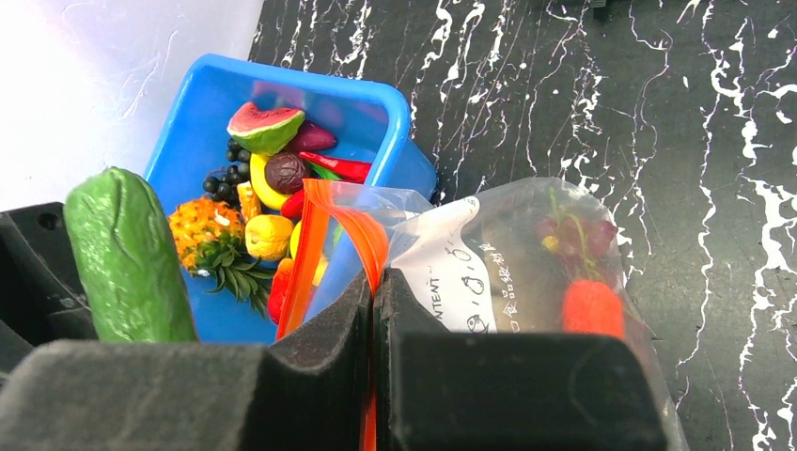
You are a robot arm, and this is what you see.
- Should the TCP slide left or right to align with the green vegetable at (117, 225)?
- Should be left.
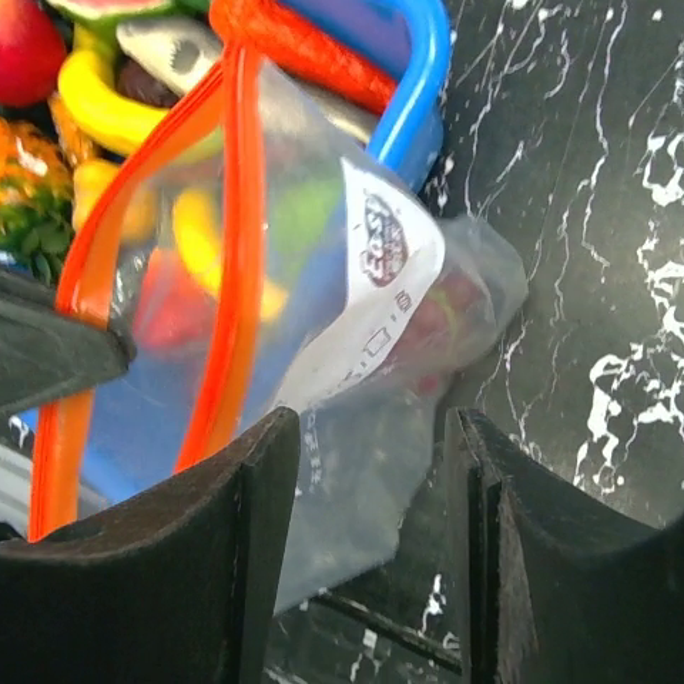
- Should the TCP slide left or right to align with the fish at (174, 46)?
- Should be left.
